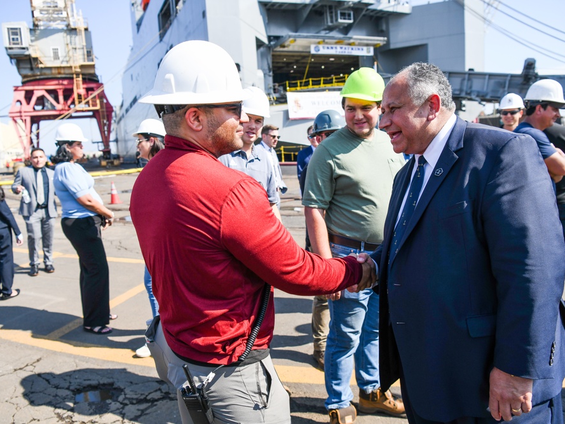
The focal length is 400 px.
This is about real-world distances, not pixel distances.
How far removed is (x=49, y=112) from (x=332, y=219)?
39.9 m

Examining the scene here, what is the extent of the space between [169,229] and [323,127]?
2.73 meters

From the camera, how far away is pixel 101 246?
4.27m

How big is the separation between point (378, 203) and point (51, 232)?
6052mm

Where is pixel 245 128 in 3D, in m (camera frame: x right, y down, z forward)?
(-0.35, -0.77, 3.72)

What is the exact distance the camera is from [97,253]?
4194mm

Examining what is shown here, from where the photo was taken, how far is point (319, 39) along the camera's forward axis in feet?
81.7

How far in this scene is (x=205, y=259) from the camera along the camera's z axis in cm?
144

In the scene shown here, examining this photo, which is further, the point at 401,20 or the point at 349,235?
the point at 401,20

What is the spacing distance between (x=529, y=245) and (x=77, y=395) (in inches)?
133

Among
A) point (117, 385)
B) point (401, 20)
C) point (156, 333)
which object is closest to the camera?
point (156, 333)

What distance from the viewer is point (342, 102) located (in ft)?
9.21

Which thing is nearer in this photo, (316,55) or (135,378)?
(135,378)

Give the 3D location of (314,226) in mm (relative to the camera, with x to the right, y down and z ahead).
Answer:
(211, 96, 2625)

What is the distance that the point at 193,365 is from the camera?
1.59 m

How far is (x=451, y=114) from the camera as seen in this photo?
69.0 inches

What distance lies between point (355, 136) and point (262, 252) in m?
1.55

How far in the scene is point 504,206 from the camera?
1409 mm

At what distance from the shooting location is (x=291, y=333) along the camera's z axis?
164 inches

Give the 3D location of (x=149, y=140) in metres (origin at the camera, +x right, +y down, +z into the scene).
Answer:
(-1.26, -0.68, 3.74)

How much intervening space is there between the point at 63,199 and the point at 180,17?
2476 centimetres

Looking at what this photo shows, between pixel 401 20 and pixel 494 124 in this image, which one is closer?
pixel 494 124

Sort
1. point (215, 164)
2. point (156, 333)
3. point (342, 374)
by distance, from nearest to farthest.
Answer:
point (215, 164) → point (156, 333) → point (342, 374)
